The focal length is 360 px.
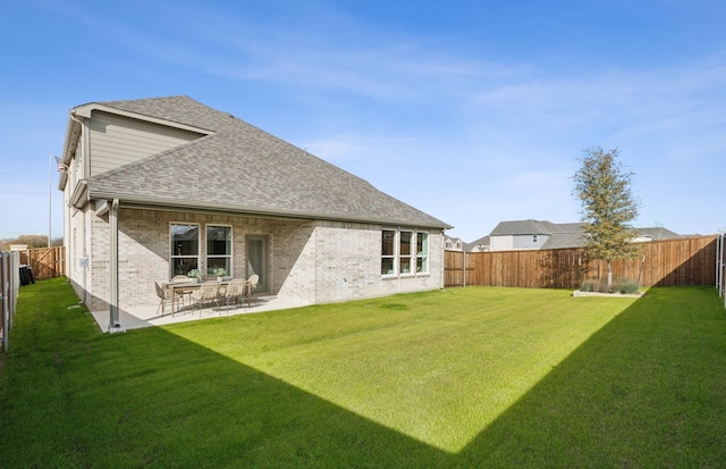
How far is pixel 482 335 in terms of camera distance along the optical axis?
25.5 ft

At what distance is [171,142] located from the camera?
44.6ft

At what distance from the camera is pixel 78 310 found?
10984 millimetres

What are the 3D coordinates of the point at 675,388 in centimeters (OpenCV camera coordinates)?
(392, 194, 457)

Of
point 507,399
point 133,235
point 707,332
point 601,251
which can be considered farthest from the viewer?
point 601,251

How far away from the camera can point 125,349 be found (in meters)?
6.96

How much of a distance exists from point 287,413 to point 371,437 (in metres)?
1.06

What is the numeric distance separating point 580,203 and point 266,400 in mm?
15842

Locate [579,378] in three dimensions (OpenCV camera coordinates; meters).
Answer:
(2.97, 1.98, 5.01)

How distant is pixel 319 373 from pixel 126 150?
11210 millimetres

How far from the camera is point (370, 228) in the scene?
47.9 feet

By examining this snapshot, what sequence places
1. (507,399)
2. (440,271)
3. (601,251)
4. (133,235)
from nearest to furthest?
1. (507,399)
2. (133,235)
3. (601,251)
4. (440,271)

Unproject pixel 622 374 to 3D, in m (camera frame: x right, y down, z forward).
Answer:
(3.65, 1.97, 5.14)

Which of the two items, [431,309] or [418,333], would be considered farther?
[431,309]

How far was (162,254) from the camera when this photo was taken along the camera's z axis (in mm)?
11523

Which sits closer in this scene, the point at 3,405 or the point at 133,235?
the point at 3,405

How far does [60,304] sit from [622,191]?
21205 mm

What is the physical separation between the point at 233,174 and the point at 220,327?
5.91 metres

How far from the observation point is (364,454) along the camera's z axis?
10.6ft

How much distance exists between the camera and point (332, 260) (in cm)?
1321

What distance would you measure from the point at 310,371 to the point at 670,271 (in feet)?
56.8

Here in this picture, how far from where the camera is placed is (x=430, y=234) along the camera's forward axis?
17469mm

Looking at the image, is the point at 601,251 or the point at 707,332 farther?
the point at 601,251
